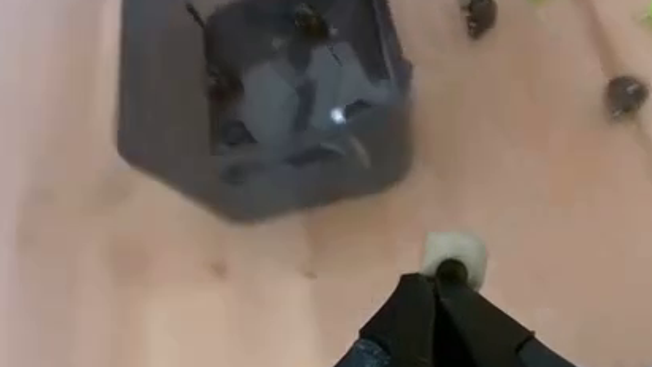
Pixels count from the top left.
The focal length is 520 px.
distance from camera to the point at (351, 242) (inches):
11
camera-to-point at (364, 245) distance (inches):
11
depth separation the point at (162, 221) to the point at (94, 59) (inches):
3
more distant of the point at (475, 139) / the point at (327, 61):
point at (327, 61)
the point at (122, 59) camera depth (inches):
11
